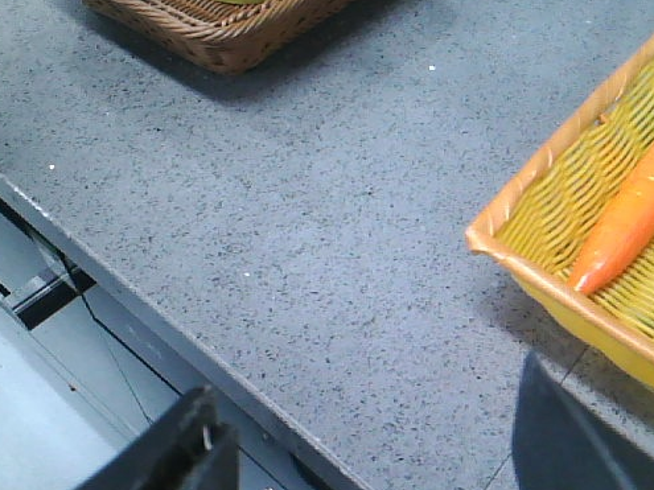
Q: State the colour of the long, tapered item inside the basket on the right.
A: Orange
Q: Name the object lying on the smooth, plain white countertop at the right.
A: The countertop is speckled grey, not plain white; a basket is on it.
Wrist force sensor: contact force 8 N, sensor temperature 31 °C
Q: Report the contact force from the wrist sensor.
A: 8 N
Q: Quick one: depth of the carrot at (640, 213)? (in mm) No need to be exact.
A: 365mm
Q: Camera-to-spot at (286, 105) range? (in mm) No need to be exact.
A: 486mm
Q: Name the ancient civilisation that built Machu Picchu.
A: The Inca
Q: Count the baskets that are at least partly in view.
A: Two baskets
